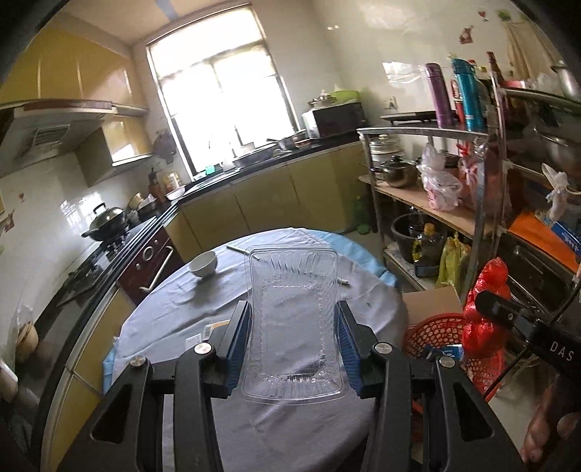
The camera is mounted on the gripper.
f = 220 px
Determine whether the round table located at (174, 305) is located at a distance greater than 28 cm from the camera.
Yep.

Is the metal rack located at (397, 196) more in the foreground than the white bowl located at (203, 263)?
Nope.

Estimate the distance from the camera to the wok located at (107, 222).
~94.6 cm.

Depth reading at the spot at pixel (167, 324)?
~57.5 cm.

I need to know: is the spot at pixel (439, 322) nearer the camera than the spot at pixel (216, 301) is?
Yep.

Now determine: the spot at pixel (453, 260) or the spot at pixel (292, 159), which is farther from the camera?
The spot at pixel (292, 159).

